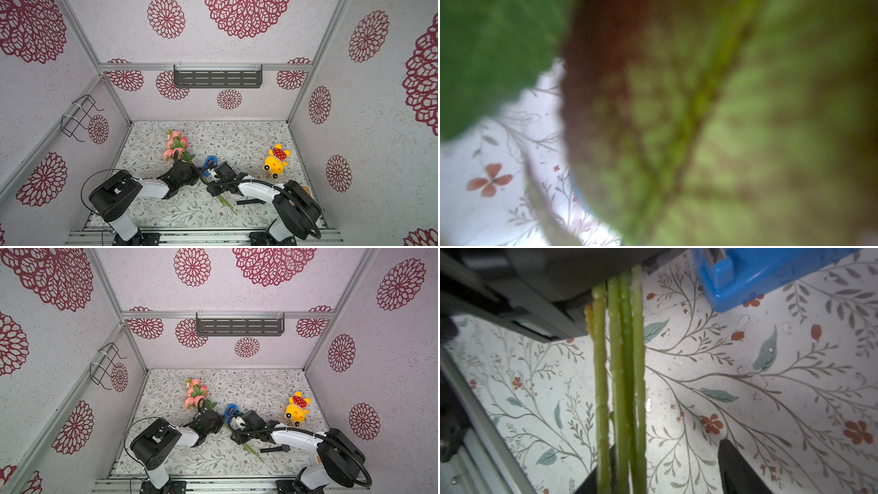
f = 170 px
depth from camera for the blue tape dispenser at (784, 256)
Answer in centimetres. A rough figure will do.
=> 9
Which way is the blue tape dispenser at (784, 256) from the fingertips, left or right, and how far, in centimetres? A rough figure will do. Use signs: + is left.
=> -6
Up or down in my own frame, to aim at the blue tape dispenser at (784, 256)?
=> up
